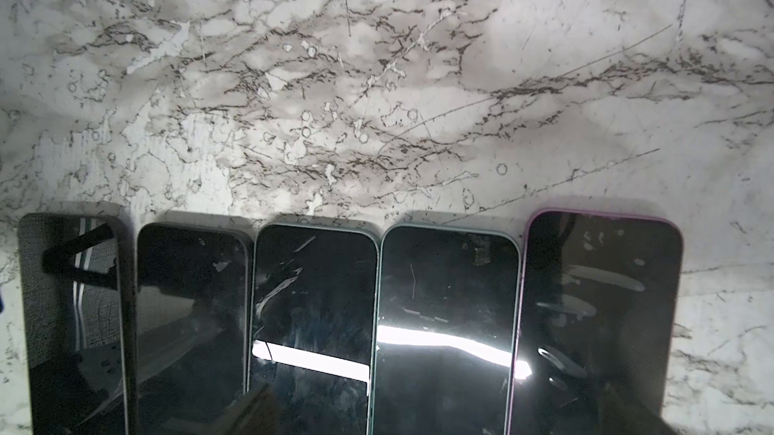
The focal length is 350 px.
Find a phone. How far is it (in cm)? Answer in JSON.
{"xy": [600, 284], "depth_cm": 16.8}
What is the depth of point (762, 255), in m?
0.167
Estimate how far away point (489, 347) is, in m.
0.180
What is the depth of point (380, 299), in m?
0.187
